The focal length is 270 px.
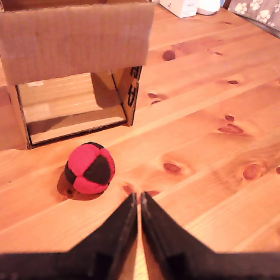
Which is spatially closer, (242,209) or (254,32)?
(242,209)

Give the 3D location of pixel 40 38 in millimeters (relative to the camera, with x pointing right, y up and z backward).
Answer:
(-91, 93, -242)

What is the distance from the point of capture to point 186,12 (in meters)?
0.677

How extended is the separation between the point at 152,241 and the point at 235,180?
295 millimetres

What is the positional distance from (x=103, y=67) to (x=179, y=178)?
0.167 meters

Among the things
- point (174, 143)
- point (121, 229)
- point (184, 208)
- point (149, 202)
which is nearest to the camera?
point (121, 229)

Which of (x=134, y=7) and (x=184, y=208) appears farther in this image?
(x=184, y=208)

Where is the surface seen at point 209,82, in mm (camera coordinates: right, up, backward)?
(127, 107, -504)

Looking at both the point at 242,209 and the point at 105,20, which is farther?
the point at 242,209

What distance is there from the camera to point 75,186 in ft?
0.953

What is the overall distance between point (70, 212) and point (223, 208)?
7.07 inches

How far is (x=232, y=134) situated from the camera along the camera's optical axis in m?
0.416

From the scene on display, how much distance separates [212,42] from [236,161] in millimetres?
344

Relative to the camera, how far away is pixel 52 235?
27.4 cm

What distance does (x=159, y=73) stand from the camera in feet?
1.644

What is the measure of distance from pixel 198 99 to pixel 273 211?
214 millimetres

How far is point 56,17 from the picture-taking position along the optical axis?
0.235 meters

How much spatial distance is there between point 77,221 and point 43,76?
0.517 feet

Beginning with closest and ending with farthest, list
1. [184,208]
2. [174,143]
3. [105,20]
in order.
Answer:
[105,20] → [184,208] → [174,143]

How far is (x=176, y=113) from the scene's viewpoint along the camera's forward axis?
1.420ft

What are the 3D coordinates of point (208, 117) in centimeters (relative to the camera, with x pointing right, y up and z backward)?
(10.9, 3.6, -43.6)

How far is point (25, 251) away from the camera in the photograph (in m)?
0.260

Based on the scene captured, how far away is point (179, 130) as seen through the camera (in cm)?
40.7
